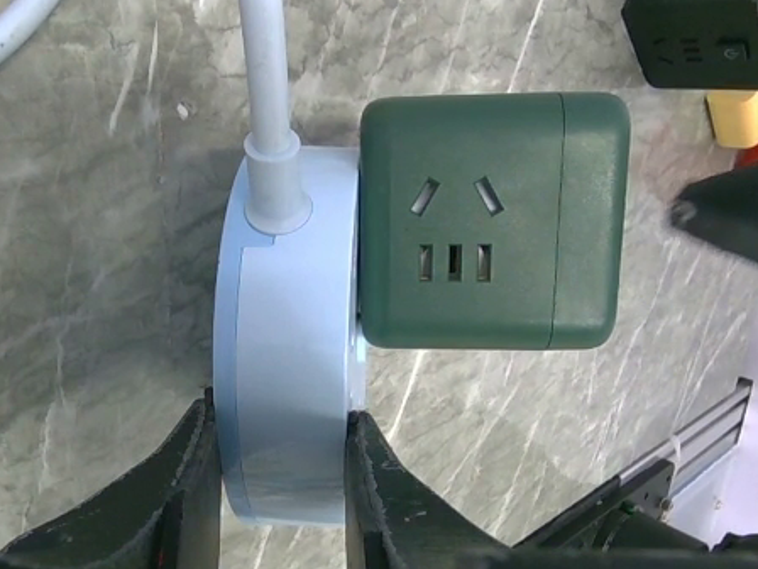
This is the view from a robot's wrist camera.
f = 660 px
Suppose a hand presses on the camera-view left side of the green cube socket and shoves it sideways; will the green cube socket go away from the gripper or toward the gripper?
Away from the gripper.
If I poke the right side of the socket block at (718,4), as seen in the image, does it move closer to the green cube socket?
Yes.
Does a band rising from the image's bottom edge touch the socket block at (718,4) before it touches the green cube socket?
No.
To drag the socket block at (718,4) toward the centre of the photo, which way should it be pulled, right or left?
Left.
If the photo were rotated 90 degrees clockwise, which would be further right: the green cube socket or the socket block at (718,4)?
The socket block.
